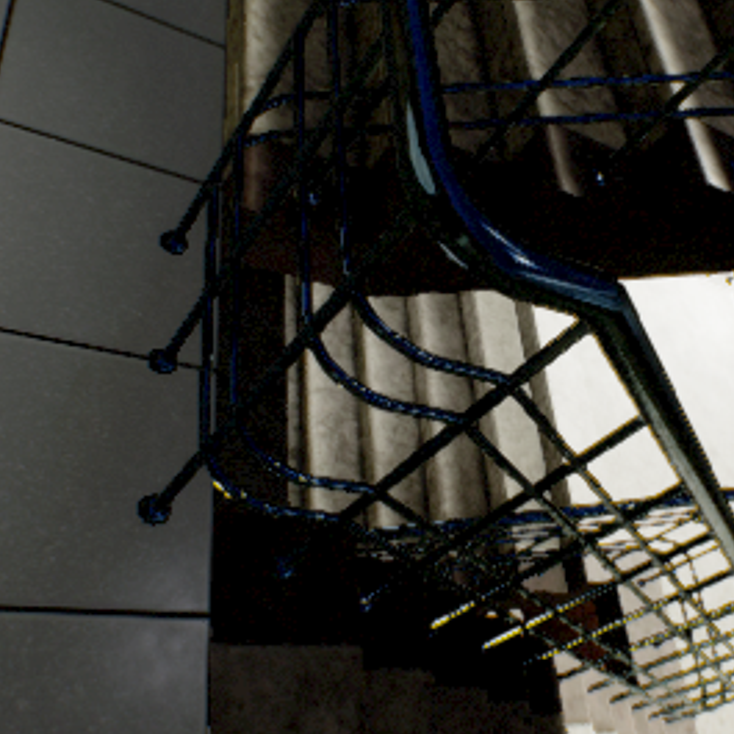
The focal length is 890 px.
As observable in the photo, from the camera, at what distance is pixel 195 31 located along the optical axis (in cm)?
238

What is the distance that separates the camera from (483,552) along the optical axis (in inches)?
185

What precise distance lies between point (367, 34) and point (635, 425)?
147cm

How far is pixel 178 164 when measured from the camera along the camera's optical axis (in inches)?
83.6

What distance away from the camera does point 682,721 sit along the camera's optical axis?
14.2 ft

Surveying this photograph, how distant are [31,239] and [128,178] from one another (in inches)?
11.2

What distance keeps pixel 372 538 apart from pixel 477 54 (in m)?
1.40

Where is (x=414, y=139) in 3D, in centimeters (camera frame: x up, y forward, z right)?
(25, 97, 6)

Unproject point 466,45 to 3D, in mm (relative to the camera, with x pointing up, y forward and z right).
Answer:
(874, 2351, 285)

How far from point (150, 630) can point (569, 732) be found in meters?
1.86

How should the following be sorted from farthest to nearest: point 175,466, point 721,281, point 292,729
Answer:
1. point 721,281
2. point 175,466
3. point 292,729

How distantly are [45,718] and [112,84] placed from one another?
138 centimetres

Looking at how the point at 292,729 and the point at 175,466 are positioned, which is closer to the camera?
the point at 292,729

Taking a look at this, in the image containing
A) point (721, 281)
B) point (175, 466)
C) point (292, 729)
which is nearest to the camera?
point (292, 729)

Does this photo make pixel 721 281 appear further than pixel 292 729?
Yes

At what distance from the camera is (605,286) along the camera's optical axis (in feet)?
3.26

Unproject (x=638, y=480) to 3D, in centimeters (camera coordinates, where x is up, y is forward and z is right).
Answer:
(-66, 503, 162)

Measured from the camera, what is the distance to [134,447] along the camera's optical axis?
5.67ft

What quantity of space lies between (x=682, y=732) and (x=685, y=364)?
2.50 metres

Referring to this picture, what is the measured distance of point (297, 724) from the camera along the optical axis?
5.29ft

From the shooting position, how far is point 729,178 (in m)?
1.97

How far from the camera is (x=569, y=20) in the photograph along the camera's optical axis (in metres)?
2.35
